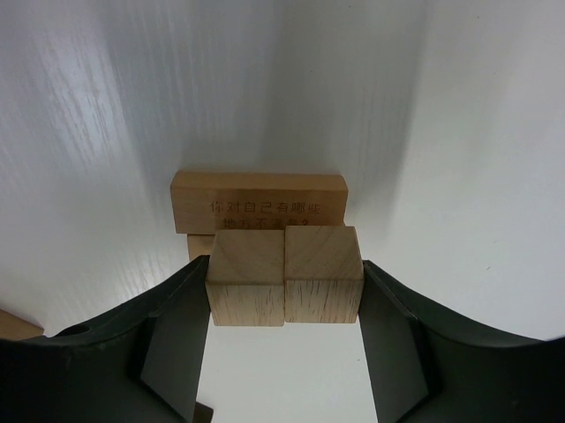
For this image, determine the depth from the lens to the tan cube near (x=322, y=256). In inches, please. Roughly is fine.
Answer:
5
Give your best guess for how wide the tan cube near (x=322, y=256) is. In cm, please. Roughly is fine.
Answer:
3
